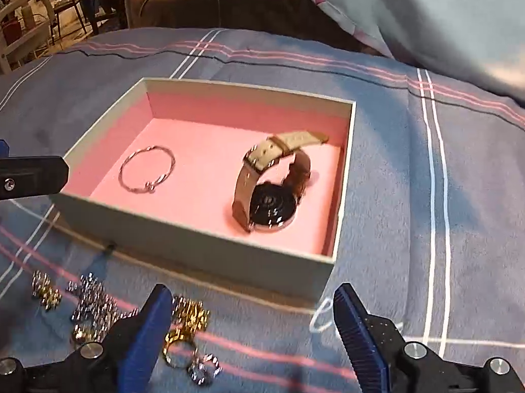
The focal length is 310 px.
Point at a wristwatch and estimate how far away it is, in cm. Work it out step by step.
Pixel: (267, 206)
Opposite edges: (248, 231), (293, 131)
Apparent span = √((293 − 248)² + (231 − 131)²) = 110 px
Physical span ≈ 7.3 cm
Distance = focal length × physical span ÷ apparent span = 310 × 7.3 ÷ 110 = 20.6 cm
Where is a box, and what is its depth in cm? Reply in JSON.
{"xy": [129, 224], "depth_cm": 17.7}
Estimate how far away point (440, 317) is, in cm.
17.2
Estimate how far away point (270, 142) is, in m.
0.187
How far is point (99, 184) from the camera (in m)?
0.248
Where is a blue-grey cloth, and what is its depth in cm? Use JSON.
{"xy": [487, 224], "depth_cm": 21.4}
